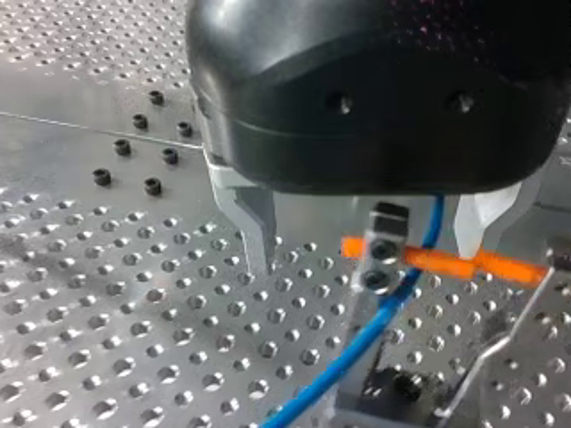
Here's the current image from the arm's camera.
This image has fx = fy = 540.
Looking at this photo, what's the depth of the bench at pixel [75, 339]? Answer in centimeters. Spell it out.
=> Twenty-five centimetres.
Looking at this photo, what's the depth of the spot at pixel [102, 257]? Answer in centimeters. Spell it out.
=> Twenty-nine centimetres.
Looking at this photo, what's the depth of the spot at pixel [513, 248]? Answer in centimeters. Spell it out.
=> Thirty-one centimetres.
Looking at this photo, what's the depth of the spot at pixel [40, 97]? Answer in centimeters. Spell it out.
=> Thirty-nine centimetres.
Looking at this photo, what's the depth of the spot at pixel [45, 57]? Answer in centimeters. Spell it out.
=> Forty-three centimetres.
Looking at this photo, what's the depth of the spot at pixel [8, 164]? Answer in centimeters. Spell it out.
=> Thirty-four centimetres.
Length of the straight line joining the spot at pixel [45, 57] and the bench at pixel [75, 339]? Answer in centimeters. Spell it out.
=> Twenty-six centimetres.
